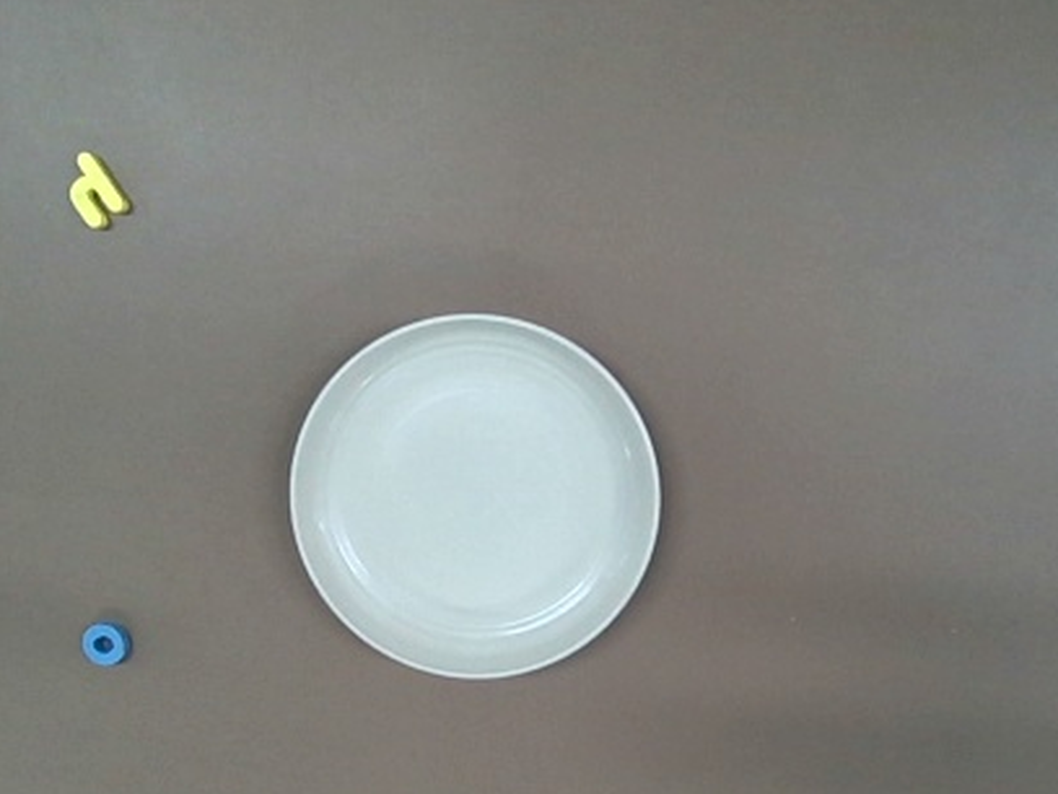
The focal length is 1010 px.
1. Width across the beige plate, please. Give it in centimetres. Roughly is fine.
Around 20 cm
